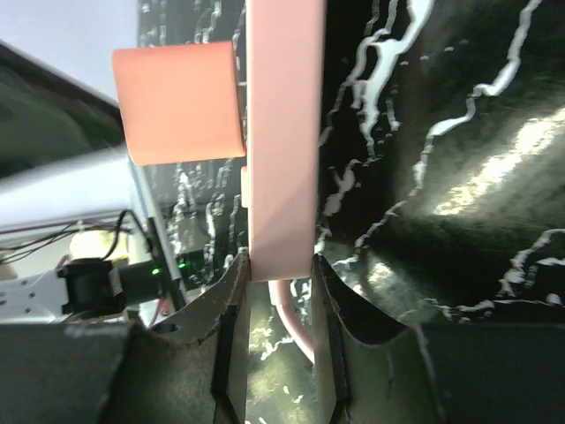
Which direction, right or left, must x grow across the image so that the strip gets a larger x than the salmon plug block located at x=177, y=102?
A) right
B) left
A
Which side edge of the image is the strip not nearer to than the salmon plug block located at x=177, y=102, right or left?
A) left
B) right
A
